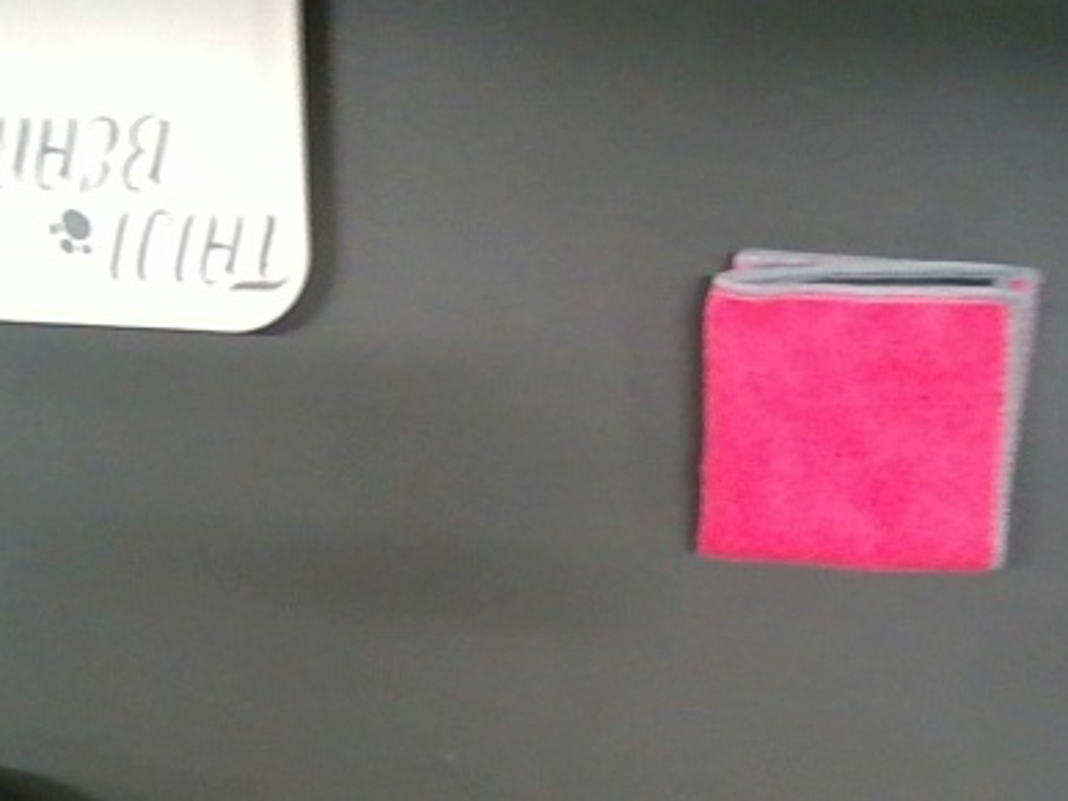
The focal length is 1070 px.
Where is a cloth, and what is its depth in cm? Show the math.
Pixel: (865, 419)
Edge pixels: (702, 403), (1020, 423)
Apparent size = √((1020 − 702)² + (423 − 403)²) = 319 px
Actual size ≈ 12.2 cm
Depth = focal length × actual size / apparent size = 1070 × 12.2 / 319 = 40.9 cm
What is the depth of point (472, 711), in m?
0.485
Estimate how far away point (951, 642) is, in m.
0.447
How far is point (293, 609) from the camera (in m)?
0.484
